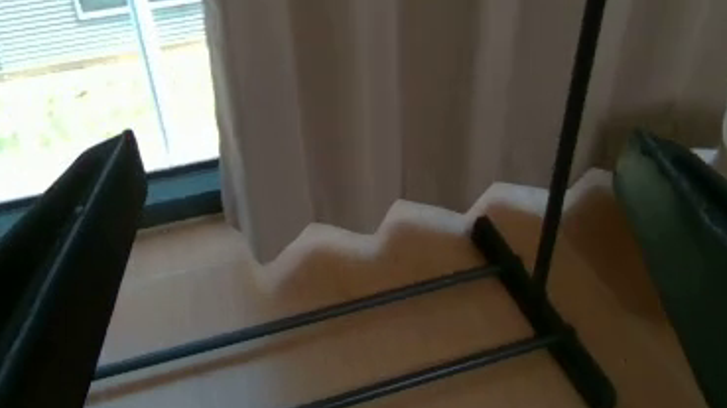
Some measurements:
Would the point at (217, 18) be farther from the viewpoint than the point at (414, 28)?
no
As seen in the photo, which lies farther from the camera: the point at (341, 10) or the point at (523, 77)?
the point at (523, 77)
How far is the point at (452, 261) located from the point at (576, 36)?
0.453 meters
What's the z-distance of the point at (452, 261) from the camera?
1.211 meters
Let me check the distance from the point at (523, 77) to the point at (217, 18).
0.583 meters
